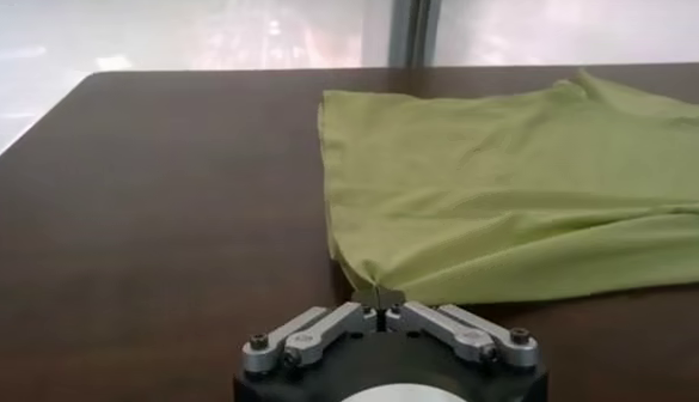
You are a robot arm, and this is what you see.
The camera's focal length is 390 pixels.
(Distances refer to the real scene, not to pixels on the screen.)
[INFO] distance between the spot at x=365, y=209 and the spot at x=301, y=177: 8 centimetres
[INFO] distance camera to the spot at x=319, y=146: 44 centimetres
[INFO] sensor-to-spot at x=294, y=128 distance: 48 centimetres
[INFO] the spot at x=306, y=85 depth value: 58 centimetres
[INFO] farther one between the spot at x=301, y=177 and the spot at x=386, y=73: the spot at x=386, y=73
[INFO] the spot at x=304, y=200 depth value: 36 centimetres
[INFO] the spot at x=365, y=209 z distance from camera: 34 centimetres
